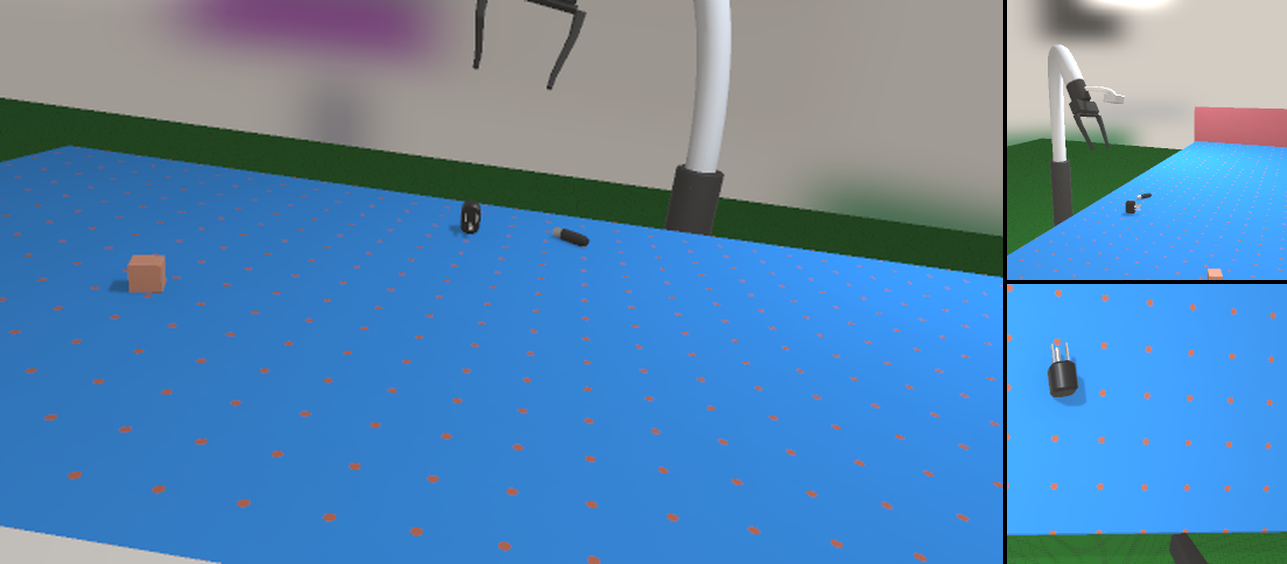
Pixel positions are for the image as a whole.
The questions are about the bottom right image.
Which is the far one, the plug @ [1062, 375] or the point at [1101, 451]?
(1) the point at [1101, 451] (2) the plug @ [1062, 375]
(1) the point at [1101, 451]
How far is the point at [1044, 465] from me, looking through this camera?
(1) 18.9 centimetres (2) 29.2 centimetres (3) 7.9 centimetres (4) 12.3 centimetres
(2) 29.2 centimetres
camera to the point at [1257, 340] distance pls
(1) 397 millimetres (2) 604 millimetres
(1) 397 millimetres
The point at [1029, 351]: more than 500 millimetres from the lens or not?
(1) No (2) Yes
(1) No
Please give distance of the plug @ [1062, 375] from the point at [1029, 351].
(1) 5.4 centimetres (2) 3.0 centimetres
(1) 5.4 centimetres
